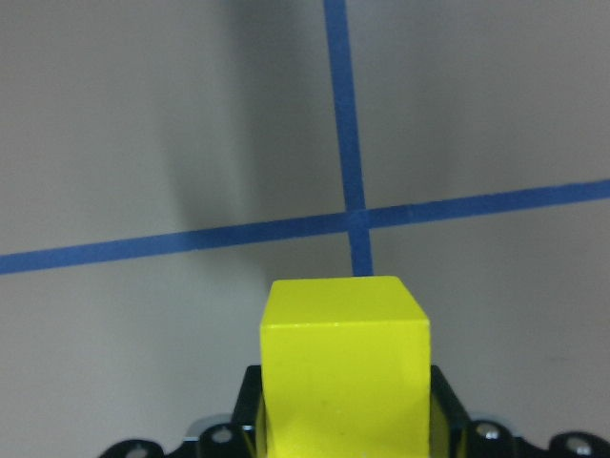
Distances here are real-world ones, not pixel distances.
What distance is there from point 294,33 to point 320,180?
68 millimetres

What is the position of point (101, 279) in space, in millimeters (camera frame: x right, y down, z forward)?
(-103, 24, 222)

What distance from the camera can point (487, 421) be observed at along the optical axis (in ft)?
0.380

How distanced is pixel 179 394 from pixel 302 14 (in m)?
0.197

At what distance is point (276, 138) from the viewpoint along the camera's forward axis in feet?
0.692

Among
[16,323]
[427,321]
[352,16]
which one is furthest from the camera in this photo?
[16,323]

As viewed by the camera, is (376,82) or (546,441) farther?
(546,441)

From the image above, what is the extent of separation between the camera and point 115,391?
231mm

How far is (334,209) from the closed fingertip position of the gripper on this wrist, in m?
0.088

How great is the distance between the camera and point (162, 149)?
212 millimetres

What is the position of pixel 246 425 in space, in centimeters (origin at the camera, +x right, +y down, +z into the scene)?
(-1.7, 5.3, 12.0)

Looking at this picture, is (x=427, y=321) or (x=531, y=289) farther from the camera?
(x=531, y=289)

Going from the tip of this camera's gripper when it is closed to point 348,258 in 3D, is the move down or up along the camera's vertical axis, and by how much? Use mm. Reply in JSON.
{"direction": "up", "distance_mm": 44}

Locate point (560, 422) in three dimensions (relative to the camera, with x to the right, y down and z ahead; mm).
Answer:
(134, 101, 232)

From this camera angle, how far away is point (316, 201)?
21.5 cm

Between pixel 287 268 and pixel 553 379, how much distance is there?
14.9cm

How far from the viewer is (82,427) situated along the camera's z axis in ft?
0.768

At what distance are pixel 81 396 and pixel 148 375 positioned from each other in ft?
0.124

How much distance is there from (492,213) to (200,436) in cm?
16.9

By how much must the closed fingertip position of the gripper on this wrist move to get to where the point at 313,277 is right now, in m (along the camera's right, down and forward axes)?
(-0.010, -0.034, 0.061)

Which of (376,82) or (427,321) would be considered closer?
(427,321)

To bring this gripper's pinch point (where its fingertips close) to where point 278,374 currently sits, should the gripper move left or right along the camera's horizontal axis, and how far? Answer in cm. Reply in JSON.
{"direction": "left", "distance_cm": 2.1}

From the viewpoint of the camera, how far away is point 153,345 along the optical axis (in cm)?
22.7

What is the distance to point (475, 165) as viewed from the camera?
0.212m

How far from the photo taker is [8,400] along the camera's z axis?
0.232 m

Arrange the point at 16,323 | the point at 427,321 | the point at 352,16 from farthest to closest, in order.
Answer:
the point at 16,323 > the point at 352,16 > the point at 427,321

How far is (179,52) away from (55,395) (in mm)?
186
